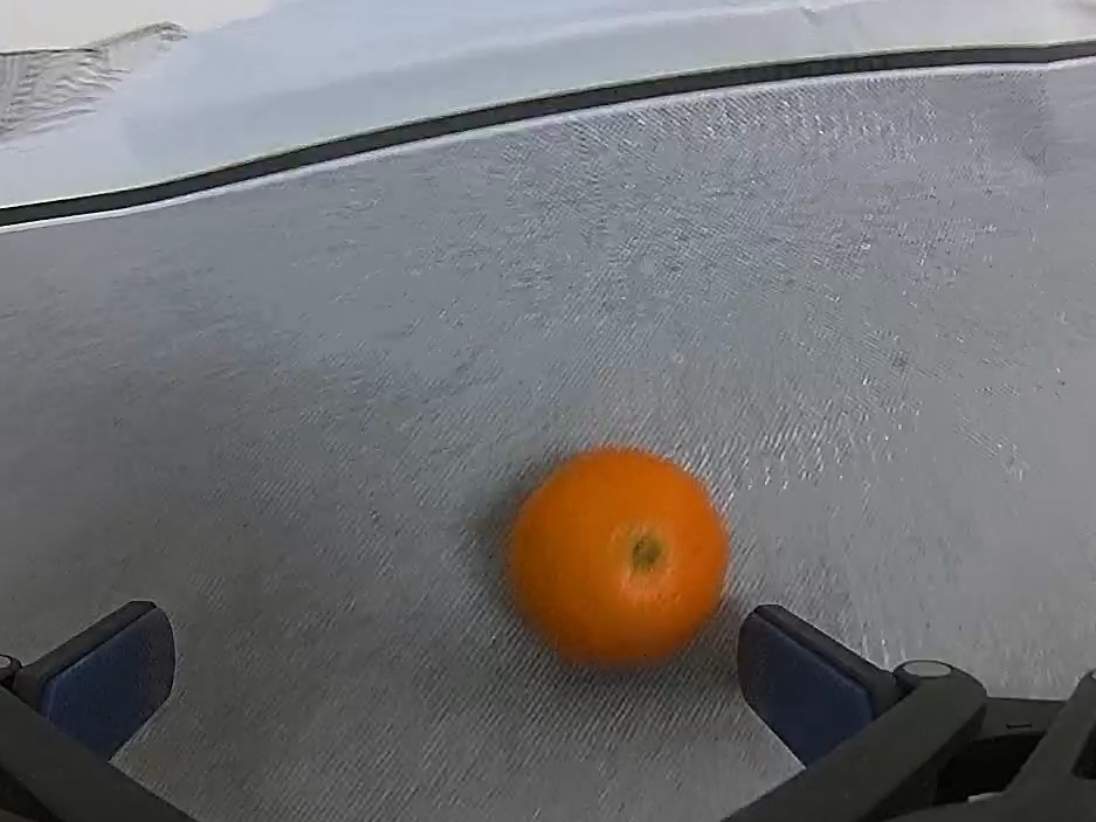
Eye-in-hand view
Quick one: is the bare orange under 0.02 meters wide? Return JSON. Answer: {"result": false}
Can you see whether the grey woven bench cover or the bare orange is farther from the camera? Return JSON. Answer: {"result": "grey woven bench cover"}
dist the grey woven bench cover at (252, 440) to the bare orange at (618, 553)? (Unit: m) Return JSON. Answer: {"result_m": 0.078}
